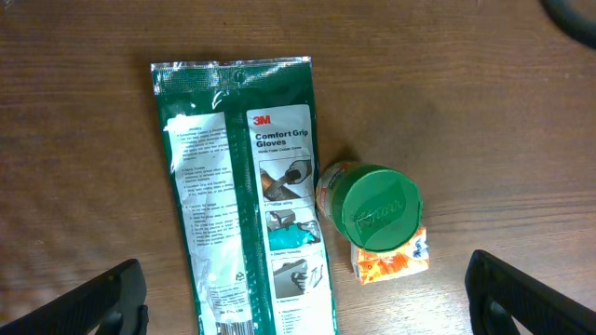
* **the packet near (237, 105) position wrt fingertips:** 5.5 cm to the left, 0.3 cm up and 19.8 cm forward
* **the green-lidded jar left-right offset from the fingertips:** 5.3 cm to the right
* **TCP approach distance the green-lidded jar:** 12.1 cm
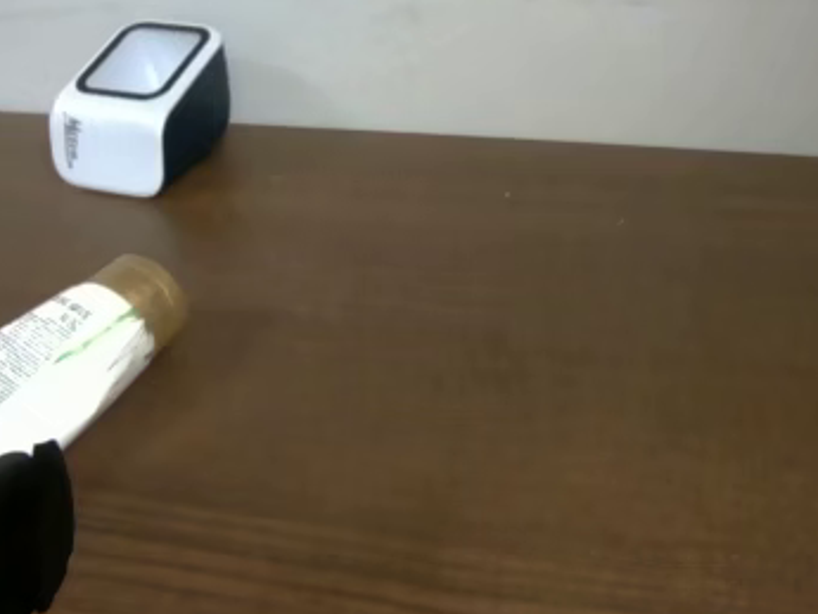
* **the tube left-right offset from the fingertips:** 16.5 cm to the left
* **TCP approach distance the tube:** 17.5 cm
